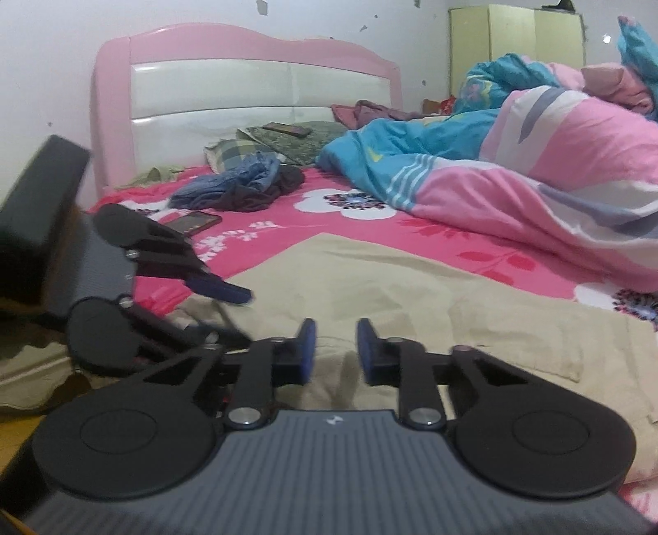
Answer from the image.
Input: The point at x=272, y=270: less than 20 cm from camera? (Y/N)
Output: N
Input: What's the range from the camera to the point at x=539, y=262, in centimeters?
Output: 41.7 cm
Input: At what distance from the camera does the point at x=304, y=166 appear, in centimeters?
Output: 95.1 cm
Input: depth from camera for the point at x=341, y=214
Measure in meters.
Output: 0.607 m
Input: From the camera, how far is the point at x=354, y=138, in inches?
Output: 33.1 in
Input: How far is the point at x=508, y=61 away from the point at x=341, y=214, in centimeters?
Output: 70.5 cm
